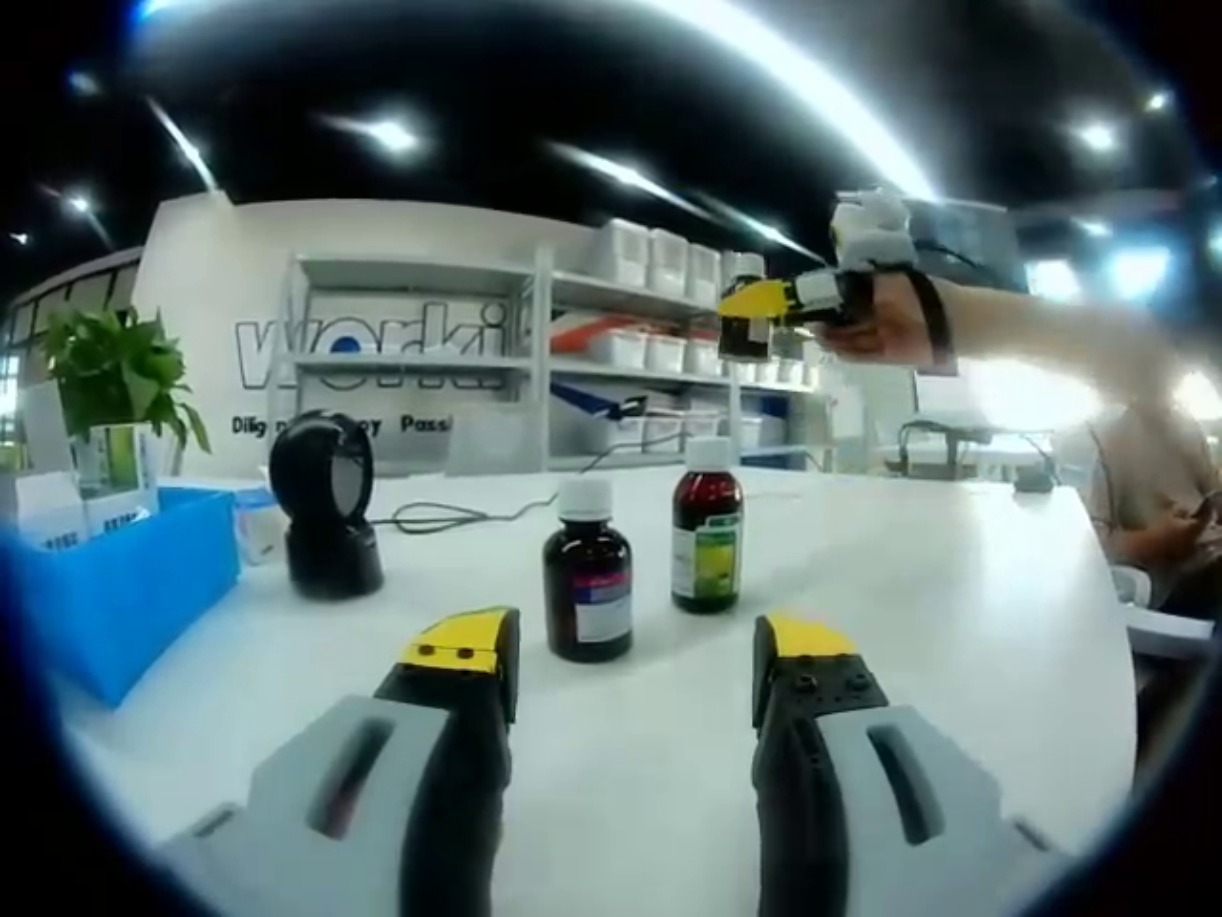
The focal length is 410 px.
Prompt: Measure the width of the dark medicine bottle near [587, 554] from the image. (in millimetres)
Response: 43 millimetres.

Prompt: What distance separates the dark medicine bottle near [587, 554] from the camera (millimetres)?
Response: 191 millimetres.

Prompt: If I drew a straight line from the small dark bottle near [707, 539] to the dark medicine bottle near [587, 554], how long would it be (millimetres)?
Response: 91 millimetres.

